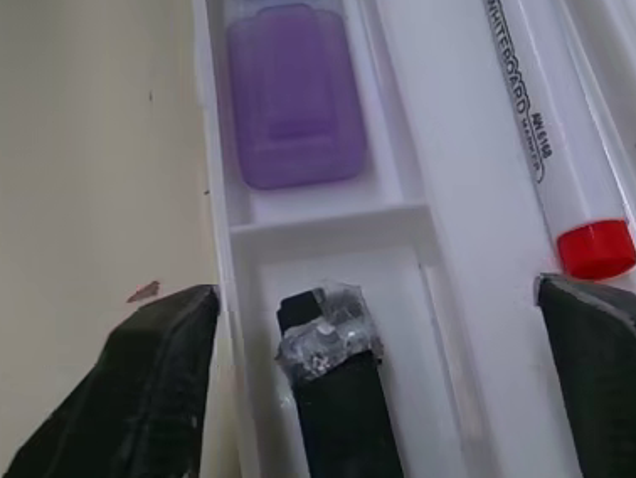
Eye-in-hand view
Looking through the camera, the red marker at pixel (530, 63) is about 5.5 in away.
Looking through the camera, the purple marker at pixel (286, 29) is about 5.5 in away.
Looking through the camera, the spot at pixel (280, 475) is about 4.6 in away.
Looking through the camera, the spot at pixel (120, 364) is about 2.9 in away.
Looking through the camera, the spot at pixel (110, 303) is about 5.2 in away.
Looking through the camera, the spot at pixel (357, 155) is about 5.4 in away.
